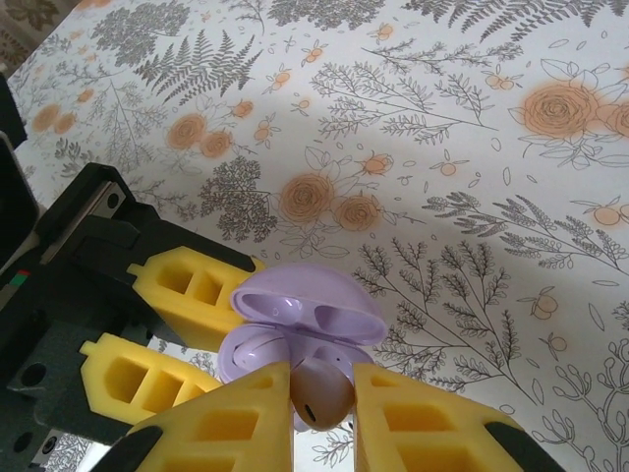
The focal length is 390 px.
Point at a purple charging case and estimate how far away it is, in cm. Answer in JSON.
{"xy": [326, 317], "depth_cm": 11.4}
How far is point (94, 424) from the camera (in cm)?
9.8
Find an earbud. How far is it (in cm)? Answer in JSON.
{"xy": [267, 348], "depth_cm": 11.1}
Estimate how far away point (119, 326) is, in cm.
14.2
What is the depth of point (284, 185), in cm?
28.4
